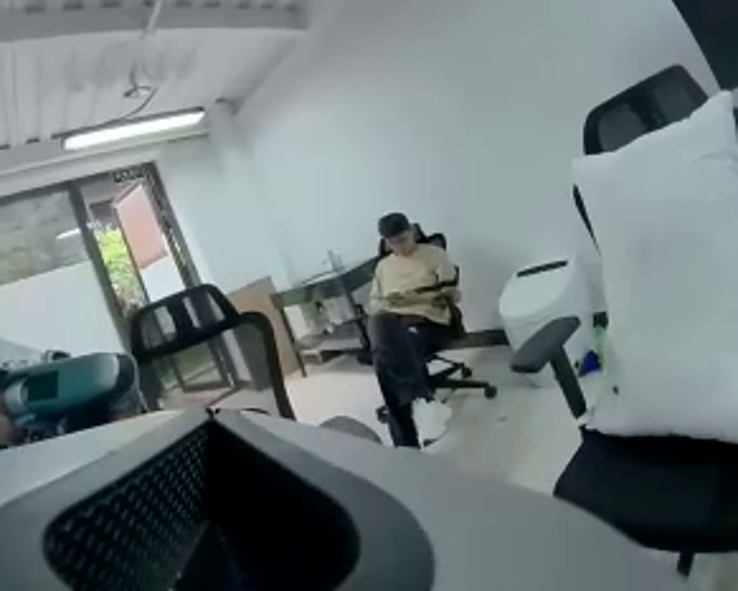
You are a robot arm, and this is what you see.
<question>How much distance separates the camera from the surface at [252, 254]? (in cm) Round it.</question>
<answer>366 cm</answer>
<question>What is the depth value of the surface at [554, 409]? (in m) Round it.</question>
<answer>1.82 m</answer>
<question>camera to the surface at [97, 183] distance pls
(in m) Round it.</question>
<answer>2.90 m</answer>
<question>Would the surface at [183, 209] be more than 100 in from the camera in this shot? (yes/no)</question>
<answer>Yes</answer>
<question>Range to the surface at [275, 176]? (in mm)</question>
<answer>3406 mm</answer>
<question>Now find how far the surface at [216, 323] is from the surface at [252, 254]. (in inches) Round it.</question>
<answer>106 in</answer>
